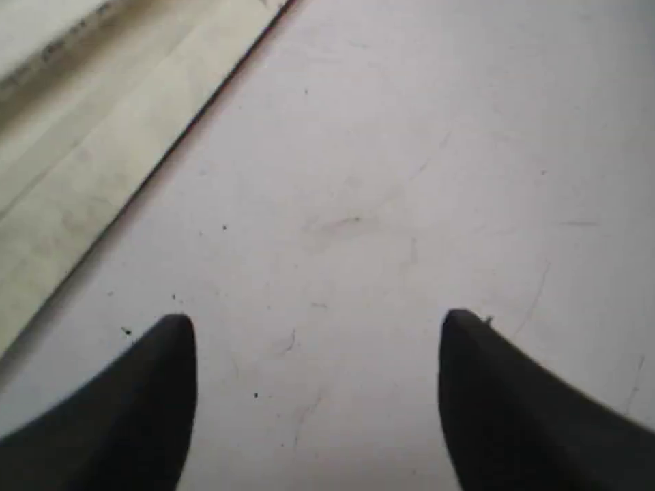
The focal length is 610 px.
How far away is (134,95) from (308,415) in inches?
4.70

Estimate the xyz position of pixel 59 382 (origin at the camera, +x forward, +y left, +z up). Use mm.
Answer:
(182, 79, -40)

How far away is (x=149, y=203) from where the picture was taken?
0.18m

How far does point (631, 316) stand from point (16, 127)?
235 millimetres

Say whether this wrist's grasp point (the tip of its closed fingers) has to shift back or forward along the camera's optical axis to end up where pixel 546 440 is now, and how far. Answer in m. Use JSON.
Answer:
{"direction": "back", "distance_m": 0.048}

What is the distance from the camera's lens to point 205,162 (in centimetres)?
18.2

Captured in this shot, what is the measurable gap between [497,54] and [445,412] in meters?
0.14

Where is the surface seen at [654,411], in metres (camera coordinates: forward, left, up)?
(0.273, -0.139, -0.070)

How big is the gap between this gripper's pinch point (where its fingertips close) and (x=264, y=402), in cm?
9.1

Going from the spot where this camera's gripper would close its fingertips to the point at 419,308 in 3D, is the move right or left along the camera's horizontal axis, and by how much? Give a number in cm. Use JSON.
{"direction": "right", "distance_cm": 3.4}

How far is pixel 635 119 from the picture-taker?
234mm

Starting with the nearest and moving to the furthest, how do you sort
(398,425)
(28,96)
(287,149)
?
(28,96) < (287,149) < (398,425)

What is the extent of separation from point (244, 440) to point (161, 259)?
0.07 m

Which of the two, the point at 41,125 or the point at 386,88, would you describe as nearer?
the point at 41,125

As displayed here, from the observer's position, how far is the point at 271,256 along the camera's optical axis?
19.6cm

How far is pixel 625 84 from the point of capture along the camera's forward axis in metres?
0.23

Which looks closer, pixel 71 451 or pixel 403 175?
pixel 71 451

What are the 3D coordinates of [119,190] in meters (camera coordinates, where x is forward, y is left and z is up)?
(0.175, 0.060, 0.016)

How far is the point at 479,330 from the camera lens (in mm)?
109

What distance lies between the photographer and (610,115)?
22.9cm

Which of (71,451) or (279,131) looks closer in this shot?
(71,451)

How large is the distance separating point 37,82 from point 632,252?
0.725 feet

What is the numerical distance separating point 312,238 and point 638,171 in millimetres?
134

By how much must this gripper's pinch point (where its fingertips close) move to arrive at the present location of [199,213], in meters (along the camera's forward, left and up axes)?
(0.061, 0.037, 0.032)

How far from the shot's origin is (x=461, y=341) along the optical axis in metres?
0.11

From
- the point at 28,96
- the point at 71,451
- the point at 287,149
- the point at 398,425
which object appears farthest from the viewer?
the point at 398,425

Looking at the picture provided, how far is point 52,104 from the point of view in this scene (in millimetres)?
163
